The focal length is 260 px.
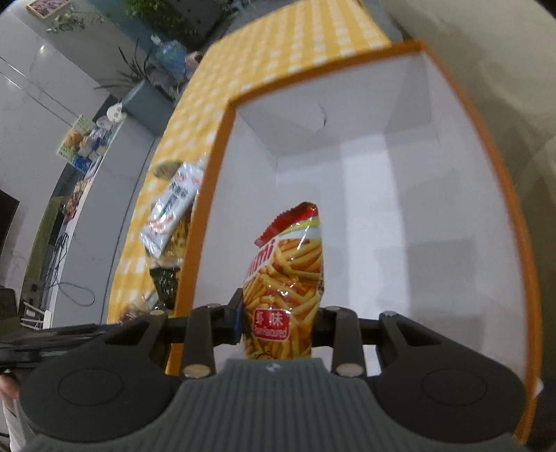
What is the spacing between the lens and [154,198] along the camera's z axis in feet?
1.509

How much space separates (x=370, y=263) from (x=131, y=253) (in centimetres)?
41.5

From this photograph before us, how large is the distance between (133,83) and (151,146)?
2.273ft

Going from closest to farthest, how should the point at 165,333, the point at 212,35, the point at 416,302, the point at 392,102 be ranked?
the point at 165,333, the point at 416,302, the point at 392,102, the point at 212,35

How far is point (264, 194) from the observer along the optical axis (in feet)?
0.961

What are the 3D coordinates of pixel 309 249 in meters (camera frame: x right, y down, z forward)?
(0.013, 0.006, 0.097)

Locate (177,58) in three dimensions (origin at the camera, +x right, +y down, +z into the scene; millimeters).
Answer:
(-981, -1747, 2043)

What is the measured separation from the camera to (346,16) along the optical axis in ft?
1.478

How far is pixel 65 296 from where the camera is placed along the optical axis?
1061 millimetres

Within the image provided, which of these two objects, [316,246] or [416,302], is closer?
[316,246]

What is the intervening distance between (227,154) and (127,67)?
7.890ft

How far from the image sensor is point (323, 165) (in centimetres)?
29.3

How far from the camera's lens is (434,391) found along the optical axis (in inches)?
1.75

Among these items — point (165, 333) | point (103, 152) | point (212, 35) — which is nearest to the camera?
point (165, 333)

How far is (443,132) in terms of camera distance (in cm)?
19.6

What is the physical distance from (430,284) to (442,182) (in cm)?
10.1

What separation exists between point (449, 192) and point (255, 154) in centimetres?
21.0

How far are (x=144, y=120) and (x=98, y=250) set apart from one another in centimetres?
94.6

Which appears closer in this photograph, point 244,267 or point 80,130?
point 244,267

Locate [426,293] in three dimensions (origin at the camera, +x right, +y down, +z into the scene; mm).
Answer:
(125, 49, 186)

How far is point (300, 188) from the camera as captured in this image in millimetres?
297

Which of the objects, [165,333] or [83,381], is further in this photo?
[165,333]

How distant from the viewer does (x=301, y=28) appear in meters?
0.514
